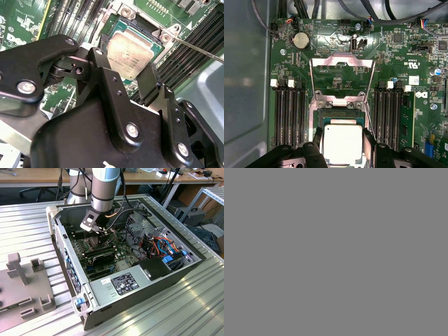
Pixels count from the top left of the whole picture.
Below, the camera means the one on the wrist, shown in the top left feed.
For the log: distance between the cpu at (129,59) and the thin metal lever at (204,52) (cm)? Just the number.
Answer:
7.1
How far back from the lens is the cpu at (129,59) (cm)? Just the number.
Answer:
16.5
what depth is point (134,111) at
In cm, please. Just the number.
Answer:
7.8
Is it the case that the thin metal lever at (204,52) is closer to the camera than point (217,155)? Answer yes or no.
Answer:
no
In this picture, how far from the camera is point (145,39) (cm)? Just the number.
Answer:
15.0
At what distance from the camera does point (168,61) appear (cm)? Just the number.
Answer:
17.4
Given point (133,93) and point (145,67), return the one closer to the camera.
Answer:
point (145,67)
Point (23,91) — depth (cm)? Just the number.
Answer:
6.2
